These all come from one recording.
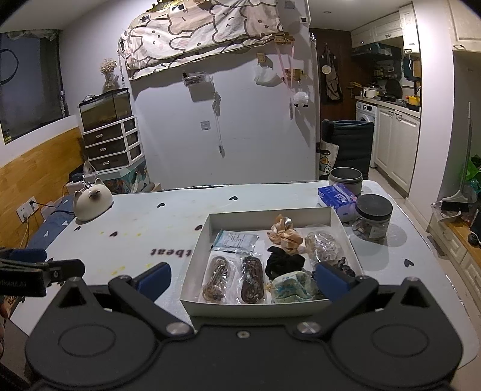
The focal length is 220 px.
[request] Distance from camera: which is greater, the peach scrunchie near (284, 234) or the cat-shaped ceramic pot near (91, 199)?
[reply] the cat-shaped ceramic pot
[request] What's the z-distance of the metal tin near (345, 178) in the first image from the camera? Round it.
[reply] 69 centimeters
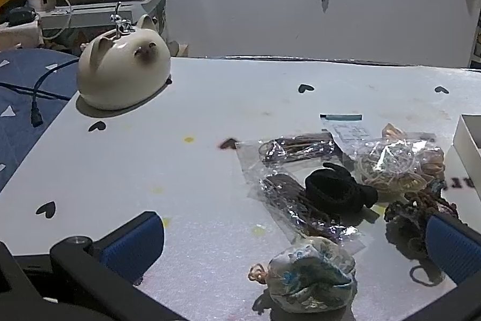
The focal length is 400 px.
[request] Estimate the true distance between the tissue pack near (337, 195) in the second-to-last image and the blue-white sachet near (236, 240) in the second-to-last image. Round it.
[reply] 29 centimeters
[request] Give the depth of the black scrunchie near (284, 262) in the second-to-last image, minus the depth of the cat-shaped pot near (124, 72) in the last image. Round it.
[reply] -17 centimeters
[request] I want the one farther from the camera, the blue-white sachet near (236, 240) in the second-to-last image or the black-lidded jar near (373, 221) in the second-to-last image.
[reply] the blue-white sachet
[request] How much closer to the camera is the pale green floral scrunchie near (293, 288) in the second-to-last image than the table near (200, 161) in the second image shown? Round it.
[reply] 18 centimeters
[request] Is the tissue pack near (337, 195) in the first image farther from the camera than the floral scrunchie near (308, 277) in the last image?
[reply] yes
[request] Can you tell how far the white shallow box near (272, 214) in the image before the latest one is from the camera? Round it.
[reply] 56 centimeters
